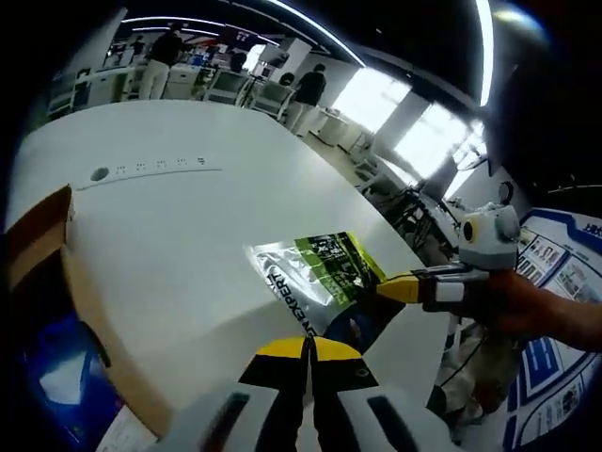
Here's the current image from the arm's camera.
For the white tabletop at (188, 217) versus the pouch at (320, 272), closer to the camera is the pouch.
The white tabletop at (188, 217) and the pouch at (320, 272) sit about 19.3 cm from each other.
From where the picture was taken, pixel (213, 191) is about 28.9 cm away.
The distance between the camera and pixel (284, 124) comes out to 283.0 cm.
Between pixel (274, 129) and pixel (267, 86), the one that comes first in depth is pixel (274, 129).
A string stretched from pixel (415, 325) to pixel (267, 86) would measure 301.7 cm.
